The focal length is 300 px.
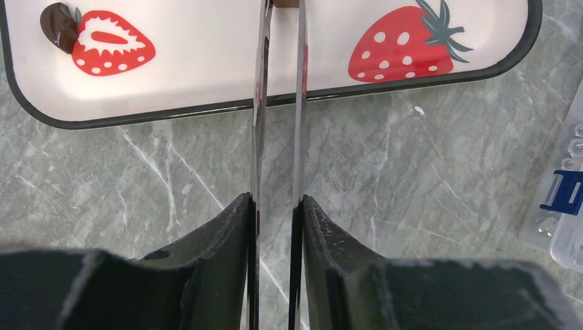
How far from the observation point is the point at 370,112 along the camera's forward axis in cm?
21.1

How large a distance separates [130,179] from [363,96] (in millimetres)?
177

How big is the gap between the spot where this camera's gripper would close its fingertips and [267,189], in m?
0.06

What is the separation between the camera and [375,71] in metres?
0.20

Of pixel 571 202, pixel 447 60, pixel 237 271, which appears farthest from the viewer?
pixel 447 60

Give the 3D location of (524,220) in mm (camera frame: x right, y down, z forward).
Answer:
(167, 38, 209)

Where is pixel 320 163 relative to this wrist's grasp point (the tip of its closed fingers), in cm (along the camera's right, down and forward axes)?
(2.7, -2.0, 6.3)

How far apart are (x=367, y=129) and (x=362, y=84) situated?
32 millimetres

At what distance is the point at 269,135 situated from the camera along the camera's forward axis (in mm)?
212

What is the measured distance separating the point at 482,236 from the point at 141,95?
0.26 metres

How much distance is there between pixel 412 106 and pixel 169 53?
0.18m

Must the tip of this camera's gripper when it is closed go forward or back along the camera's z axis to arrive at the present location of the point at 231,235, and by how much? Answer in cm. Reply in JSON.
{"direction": "back", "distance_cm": 5.8}

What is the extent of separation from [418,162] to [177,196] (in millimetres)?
174

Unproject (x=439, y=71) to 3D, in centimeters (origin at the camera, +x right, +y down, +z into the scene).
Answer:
(10.0, -6.5, 19.9)

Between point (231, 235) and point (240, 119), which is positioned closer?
point (231, 235)

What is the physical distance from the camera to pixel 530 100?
21.0 cm

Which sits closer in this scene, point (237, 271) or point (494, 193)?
point (237, 271)

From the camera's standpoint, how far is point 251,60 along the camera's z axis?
208mm

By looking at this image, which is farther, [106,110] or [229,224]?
[106,110]

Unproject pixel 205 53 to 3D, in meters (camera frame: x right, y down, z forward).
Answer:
(-0.060, -0.080, 0.208)

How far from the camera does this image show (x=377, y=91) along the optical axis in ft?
0.65

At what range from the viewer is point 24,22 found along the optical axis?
7.94 inches

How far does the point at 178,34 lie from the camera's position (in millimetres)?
208

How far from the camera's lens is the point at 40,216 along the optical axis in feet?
0.70

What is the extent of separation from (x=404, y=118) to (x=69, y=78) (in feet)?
0.79

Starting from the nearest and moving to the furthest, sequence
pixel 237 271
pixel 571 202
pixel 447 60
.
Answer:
pixel 237 271, pixel 571 202, pixel 447 60

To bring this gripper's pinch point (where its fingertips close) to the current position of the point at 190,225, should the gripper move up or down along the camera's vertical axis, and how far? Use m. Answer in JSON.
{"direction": "down", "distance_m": 0.024}
